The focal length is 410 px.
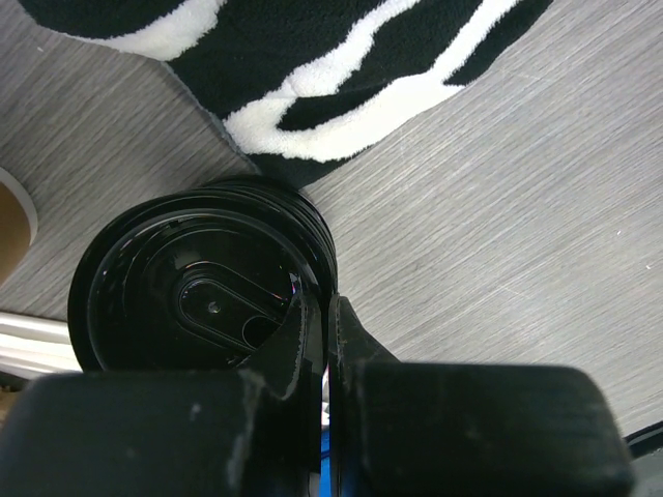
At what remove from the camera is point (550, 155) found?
0.719 feet

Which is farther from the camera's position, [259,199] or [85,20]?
[259,199]

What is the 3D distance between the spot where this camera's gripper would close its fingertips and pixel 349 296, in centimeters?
10.6

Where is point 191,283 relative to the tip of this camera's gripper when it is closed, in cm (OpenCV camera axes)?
(-5.2, -0.5, 1.1)

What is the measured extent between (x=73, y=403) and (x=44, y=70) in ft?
0.67

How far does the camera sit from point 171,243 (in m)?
0.15

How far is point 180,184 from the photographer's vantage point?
0.686ft

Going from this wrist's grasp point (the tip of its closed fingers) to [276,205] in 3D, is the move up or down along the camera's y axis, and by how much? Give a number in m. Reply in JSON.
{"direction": "up", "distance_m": 0.035}

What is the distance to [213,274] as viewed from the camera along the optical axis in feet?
0.52

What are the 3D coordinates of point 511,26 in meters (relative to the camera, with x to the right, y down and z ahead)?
(0.072, -0.091, 0.163)

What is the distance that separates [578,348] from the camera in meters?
0.30

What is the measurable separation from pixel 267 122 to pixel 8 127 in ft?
0.41

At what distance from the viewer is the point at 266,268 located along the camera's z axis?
0.526 ft

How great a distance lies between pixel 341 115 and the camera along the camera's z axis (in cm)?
18.5

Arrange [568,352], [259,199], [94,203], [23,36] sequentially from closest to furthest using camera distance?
[259,199] < [23,36] < [94,203] < [568,352]

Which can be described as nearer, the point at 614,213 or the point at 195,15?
the point at 195,15

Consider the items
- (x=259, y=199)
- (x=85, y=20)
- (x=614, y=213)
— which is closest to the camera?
(x=85, y=20)

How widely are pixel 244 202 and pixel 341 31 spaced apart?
0.207 ft

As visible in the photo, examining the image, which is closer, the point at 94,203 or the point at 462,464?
the point at 462,464

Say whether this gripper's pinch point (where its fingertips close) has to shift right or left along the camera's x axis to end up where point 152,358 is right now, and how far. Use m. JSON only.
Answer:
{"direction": "left", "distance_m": 0.067}

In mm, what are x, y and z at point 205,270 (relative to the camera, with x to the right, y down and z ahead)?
(-50, 8, 159)

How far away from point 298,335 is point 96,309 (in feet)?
0.29

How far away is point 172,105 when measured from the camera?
0.19m

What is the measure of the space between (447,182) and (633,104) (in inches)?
4.04

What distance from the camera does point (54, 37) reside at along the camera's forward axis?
17.3cm

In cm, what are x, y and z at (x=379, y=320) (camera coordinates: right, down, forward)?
(3.1, 4.5, 26.6)

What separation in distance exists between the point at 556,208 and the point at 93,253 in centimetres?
23.5
